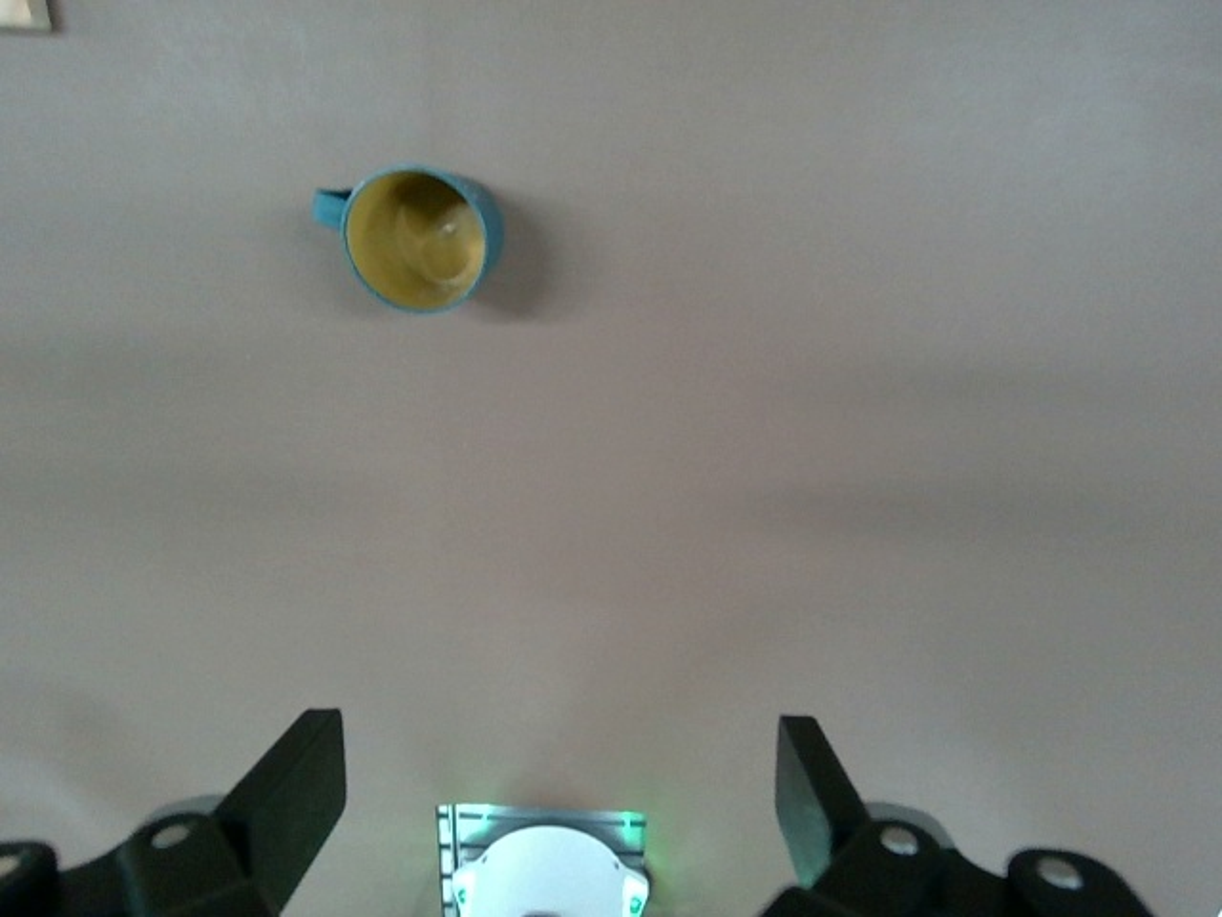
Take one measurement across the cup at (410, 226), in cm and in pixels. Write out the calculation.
Physical size ~ 8.7 cm
Opposite edges: (394, 170), (436, 313)
Size in pixels = sqrt((436 - 394)**2 + (313 - 170)**2) = 149 px
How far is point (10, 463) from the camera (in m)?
0.569
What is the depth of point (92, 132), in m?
0.486
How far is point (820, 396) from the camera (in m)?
0.542
